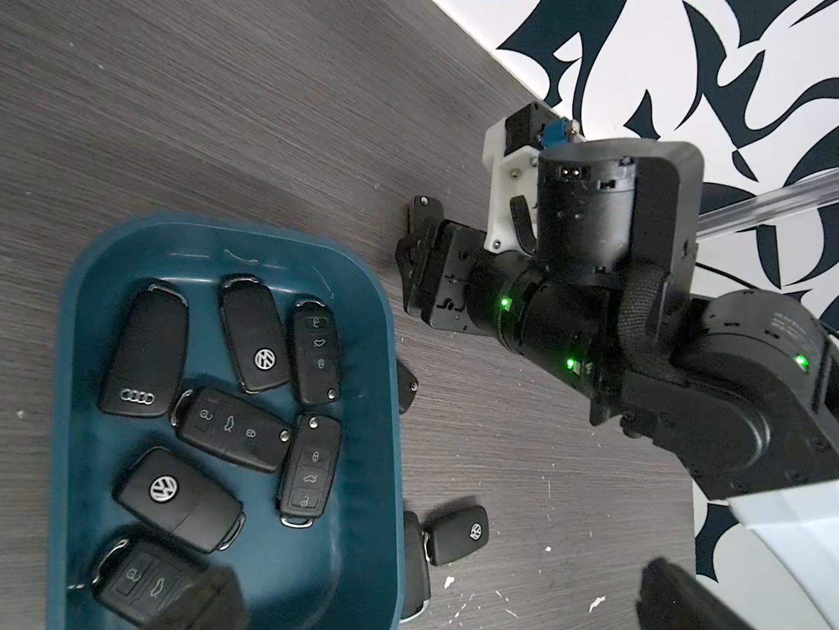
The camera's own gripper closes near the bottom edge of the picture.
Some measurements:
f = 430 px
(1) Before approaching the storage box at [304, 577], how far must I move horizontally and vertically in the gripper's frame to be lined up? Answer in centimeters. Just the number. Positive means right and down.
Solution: [-8.7, 16.9]
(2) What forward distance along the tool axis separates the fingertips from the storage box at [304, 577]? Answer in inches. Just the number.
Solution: 5.1
